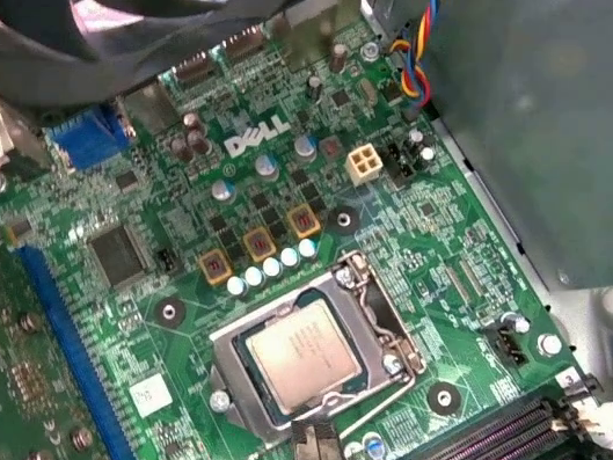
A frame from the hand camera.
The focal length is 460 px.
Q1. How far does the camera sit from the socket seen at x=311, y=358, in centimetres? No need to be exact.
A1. 16

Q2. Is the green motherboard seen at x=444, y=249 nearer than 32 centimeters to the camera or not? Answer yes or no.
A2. yes

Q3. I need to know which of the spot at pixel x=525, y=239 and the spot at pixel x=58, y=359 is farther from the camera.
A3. spot at pixel x=525, y=239

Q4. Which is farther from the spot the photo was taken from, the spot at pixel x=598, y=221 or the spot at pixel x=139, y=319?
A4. spot at pixel x=139, y=319

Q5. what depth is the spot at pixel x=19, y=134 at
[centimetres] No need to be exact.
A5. 16

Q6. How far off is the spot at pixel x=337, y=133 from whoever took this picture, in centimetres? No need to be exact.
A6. 19

